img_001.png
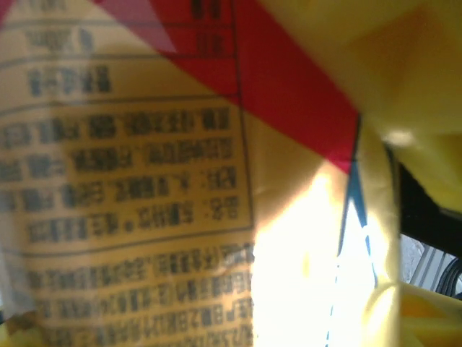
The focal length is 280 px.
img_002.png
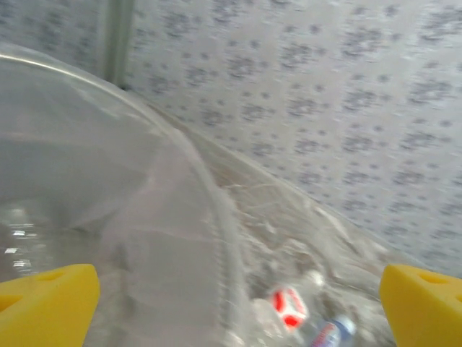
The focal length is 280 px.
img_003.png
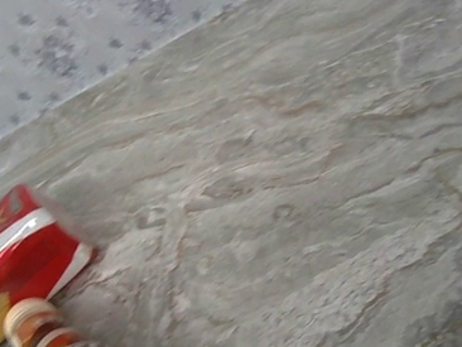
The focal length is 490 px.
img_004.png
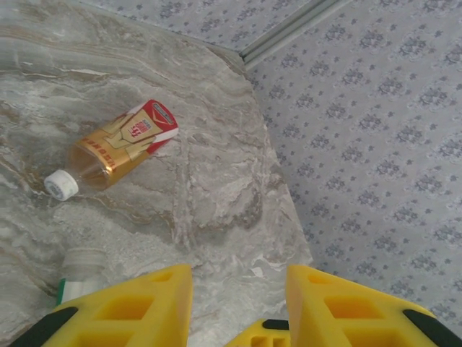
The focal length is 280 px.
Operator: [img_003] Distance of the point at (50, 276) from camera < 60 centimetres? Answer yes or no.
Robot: yes
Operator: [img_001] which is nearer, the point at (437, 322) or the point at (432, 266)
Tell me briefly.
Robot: Should be the point at (437, 322).
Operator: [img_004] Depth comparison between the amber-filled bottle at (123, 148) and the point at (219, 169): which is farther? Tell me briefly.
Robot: The more distant is the point at (219, 169).
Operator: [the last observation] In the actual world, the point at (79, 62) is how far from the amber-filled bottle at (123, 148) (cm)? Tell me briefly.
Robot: Just about 16.6 centimetres.
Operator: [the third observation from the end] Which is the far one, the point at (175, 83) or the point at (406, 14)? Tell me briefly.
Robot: The point at (175, 83) is deeper.
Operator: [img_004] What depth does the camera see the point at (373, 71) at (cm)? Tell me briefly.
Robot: 64.2 centimetres.
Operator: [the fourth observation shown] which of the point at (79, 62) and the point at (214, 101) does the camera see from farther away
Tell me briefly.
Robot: The point at (214, 101), it's more distant.
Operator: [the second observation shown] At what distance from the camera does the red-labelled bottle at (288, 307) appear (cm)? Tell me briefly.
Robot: Close to 40.2 centimetres.
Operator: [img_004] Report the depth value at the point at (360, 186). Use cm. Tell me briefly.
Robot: Somewhere near 69.8 centimetres.
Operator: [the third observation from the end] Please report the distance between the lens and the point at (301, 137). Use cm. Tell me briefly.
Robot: That's 51.1 centimetres.
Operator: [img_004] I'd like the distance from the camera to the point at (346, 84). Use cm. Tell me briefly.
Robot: Somewhere near 68.1 centimetres.
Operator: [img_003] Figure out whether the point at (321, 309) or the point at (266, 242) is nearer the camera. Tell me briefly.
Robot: The point at (321, 309) is the nearer one.
